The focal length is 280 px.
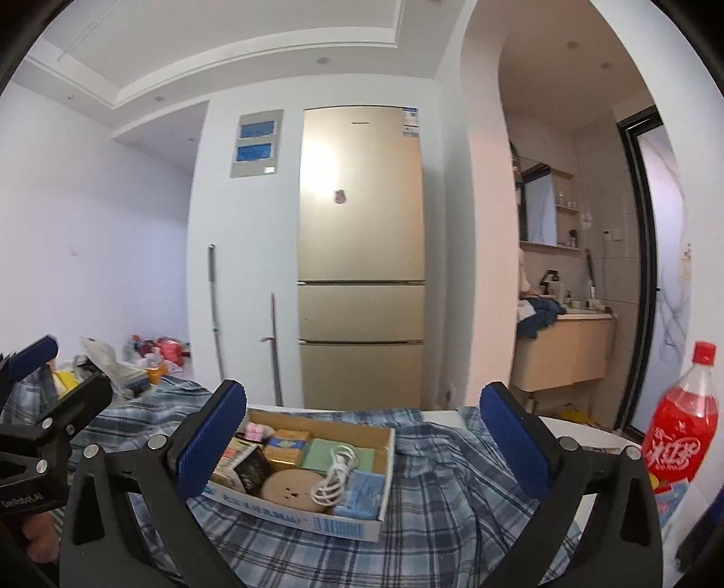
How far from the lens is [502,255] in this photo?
1.179 meters

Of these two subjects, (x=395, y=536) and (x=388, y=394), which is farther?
(x=388, y=394)

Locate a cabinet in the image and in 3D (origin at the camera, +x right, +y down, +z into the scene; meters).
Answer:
[565,353], at (1.120, 0.282, 1.202)

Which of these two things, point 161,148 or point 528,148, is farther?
point 161,148

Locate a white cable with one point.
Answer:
(335,475)

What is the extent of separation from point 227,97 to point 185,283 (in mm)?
2452

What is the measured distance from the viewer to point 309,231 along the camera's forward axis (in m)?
1.105

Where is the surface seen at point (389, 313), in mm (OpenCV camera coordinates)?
(117, 46, 1130)

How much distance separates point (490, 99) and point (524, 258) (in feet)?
3.345

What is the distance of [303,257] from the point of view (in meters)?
1.115

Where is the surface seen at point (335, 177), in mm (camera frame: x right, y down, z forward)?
(-107, -519, 1082)

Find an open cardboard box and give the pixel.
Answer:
[312,511]

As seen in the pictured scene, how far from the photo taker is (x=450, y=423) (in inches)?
17.99

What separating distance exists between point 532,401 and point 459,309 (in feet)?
3.255

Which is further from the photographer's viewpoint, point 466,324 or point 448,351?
point 448,351

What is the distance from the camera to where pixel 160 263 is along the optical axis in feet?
8.833

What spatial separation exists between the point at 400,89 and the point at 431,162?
24.53 inches

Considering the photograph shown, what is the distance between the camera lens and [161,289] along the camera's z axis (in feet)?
8.944

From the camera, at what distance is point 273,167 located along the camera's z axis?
1.567m

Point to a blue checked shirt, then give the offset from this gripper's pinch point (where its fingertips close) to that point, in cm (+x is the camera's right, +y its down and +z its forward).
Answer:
[434,520], offset (7.9, 20.2, 9.8)

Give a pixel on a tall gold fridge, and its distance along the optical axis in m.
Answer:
[362, 253], 1.111 m

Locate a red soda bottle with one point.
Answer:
[683, 434]

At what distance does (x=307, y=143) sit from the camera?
1.067 metres
